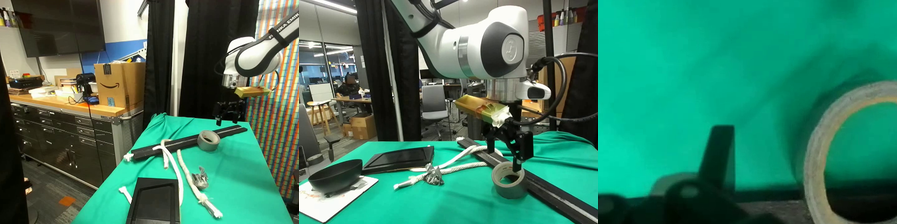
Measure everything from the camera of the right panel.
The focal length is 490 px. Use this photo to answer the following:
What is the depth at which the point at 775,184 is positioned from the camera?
31.6cm

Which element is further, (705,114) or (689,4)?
(705,114)

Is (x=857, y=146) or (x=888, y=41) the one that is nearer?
(x=888, y=41)

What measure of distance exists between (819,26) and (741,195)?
118mm

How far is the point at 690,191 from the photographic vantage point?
0.382 ft

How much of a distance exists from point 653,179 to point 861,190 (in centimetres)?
13.2

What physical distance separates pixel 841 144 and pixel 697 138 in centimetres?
9.0

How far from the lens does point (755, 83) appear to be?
0.291m

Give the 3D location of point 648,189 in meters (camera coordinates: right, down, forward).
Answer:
(-0.062, 0.048, 0.316)

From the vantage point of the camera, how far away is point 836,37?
0.282 m

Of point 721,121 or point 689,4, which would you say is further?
point 721,121

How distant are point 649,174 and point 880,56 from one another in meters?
0.160

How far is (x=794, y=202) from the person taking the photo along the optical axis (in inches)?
11.95

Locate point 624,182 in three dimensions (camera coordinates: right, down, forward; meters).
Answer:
(-0.077, 0.044, 0.314)

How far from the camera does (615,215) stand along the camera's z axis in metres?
0.108

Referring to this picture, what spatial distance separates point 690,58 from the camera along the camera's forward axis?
285 mm

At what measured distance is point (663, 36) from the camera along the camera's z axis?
0.921ft

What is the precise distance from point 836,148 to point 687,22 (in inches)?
4.74

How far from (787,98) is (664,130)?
7.7cm

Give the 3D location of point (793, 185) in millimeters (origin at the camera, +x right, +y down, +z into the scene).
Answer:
(30, 48, 317)

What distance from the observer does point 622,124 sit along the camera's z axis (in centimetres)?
30.0
